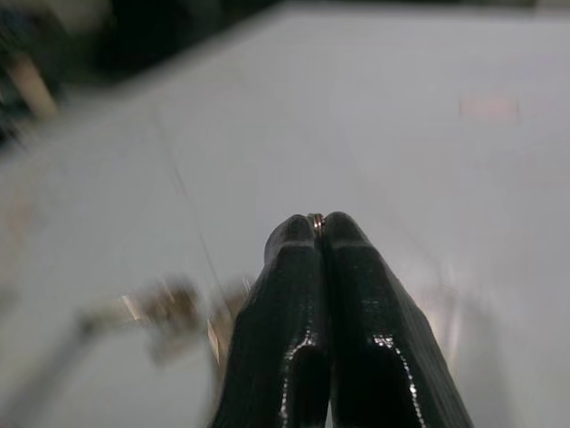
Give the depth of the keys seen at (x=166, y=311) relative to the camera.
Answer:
About 16.4cm.
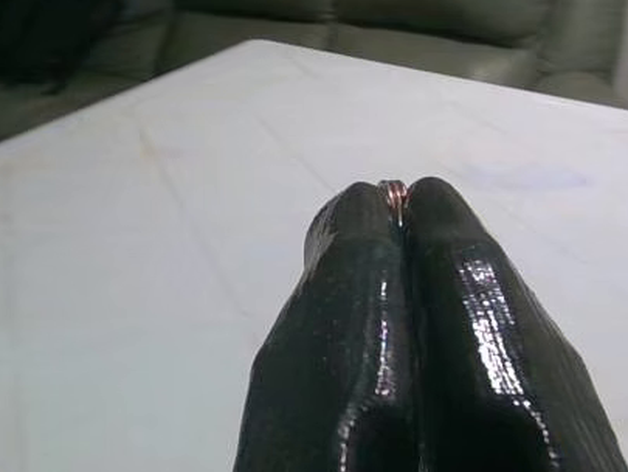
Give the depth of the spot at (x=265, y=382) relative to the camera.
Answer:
About 6.4cm.
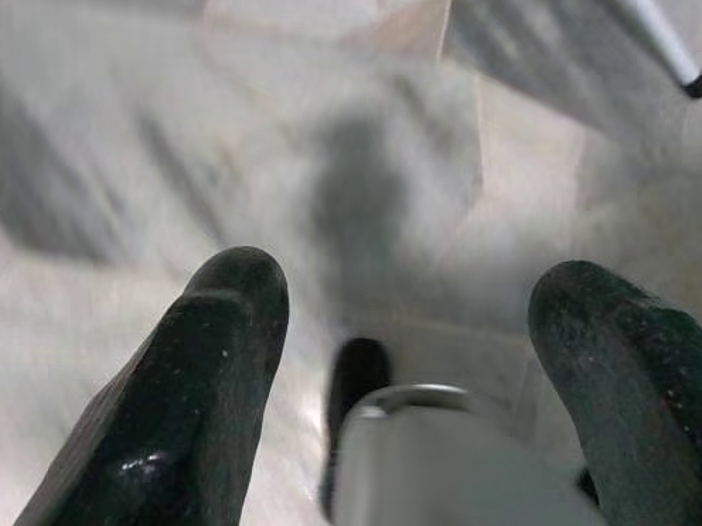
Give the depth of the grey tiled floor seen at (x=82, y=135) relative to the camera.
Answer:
About 67.0cm.
